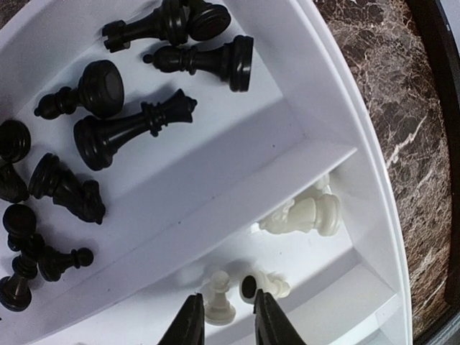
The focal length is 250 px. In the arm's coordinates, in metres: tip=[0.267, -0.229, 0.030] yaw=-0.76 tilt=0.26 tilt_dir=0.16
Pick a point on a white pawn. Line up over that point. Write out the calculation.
White pawn: at (219, 312)
Where the gripper would land: (228, 298)
Gap right in the picture ≈ -0.004 m
Gap up in the picture ≈ -0.006 m
Picture right, in the arm's axes = (cos(yaw), sin(yaw)) = (cos(-0.76), sin(-0.76)) = (0.725, -0.689)
Picture up, in the arm's axes = (-sin(yaw), cos(yaw)) = (0.689, 0.725)
Move = gap right * picture right + gap up * picture up = -0.004 * (0.725, -0.689) + (-0.006) * (0.689, 0.725) = (-0.007, -0.002) m
Goal = tip + move = (0.267, -0.229) + (-0.007, -0.002) = (0.260, -0.231) m
Distance to move = sqrt((-0.007)^2 + (-0.002)^2) = 0.007 m
Lined up already (within 0.02 m)? 0.007 < 0.02, so yes
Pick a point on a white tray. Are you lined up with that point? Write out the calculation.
White tray: at (185, 192)
Where the gripper would land: (228, 298)
Gap right in the picture ≈ -0.014 m
Gap up in the picture ≈ 0.046 m
Picture right, in the arm's axes = (cos(yaw), sin(yaw)) = (cos(-0.76), sin(-0.76)) = (0.725, -0.689)
Picture up, in the arm's axes = (-sin(yaw), cos(yaw)) = (0.689, 0.725)
Move = gap right * picture right + gap up * picture up = -0.014 * (0.725, -0.689) + 0.046 * (0.689, 0.725) = (0.022, 0.043) m
Goal = tip + move = (0.267, -0.229) + (0.022, 0.043) = (0.289, -0.186) m
Distance to move = sqrt(0.022^2 + 0.043^2) = 0.048 m
Lined up (within 0.02 m)? 0.048 >= 0.02, so no
